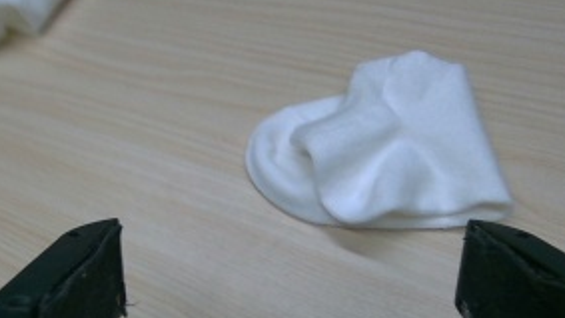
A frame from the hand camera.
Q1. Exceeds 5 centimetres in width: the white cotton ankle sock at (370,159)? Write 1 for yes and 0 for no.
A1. 1

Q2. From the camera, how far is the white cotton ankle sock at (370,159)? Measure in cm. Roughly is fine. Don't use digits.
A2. Seventeen centimetres.

